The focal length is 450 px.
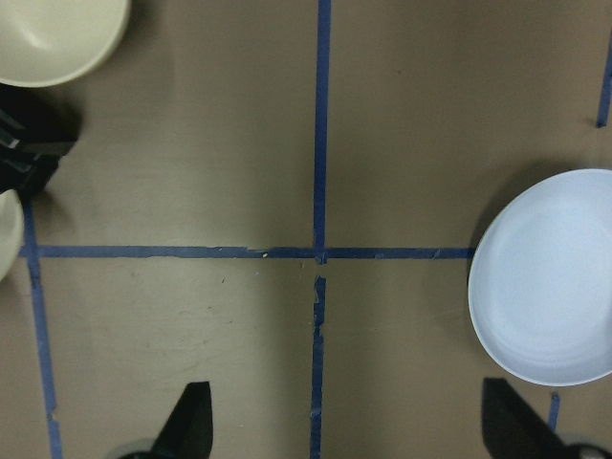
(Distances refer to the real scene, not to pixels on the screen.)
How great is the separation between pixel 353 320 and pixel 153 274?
0.597 feet

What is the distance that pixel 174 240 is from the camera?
1.241 ft

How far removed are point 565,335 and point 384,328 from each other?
7.06 inches

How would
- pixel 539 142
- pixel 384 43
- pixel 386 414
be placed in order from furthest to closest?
pixel 386 414, pixel 539 142, pixel 384 43

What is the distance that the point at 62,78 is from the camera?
300 mm

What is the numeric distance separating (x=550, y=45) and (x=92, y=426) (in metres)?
0.522

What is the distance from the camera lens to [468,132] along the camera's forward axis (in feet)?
1.235

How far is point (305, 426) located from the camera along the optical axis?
1.425ft

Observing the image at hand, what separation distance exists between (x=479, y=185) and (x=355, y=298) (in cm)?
14.8

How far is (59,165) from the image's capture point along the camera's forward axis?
35.6cm

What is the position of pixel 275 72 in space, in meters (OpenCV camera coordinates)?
(-0.030, -0.123, 0.351)

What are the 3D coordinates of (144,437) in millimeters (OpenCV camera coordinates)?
(-160, 198, 422)

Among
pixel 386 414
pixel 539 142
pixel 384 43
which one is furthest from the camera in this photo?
pixel 386 414

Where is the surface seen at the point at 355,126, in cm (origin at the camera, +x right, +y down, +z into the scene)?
(3.4, -8.4, 36.7)

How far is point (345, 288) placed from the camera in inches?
15.86

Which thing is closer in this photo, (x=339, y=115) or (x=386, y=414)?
(x=339, y=115)

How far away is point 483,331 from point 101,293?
33.7 cm

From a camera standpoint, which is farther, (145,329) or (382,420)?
(382,420)

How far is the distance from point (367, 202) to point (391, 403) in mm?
202

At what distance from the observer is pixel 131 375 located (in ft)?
1.330

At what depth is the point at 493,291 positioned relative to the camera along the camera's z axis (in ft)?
1.338

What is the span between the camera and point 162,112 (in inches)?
13.85

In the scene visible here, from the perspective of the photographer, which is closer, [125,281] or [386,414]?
[125,281]
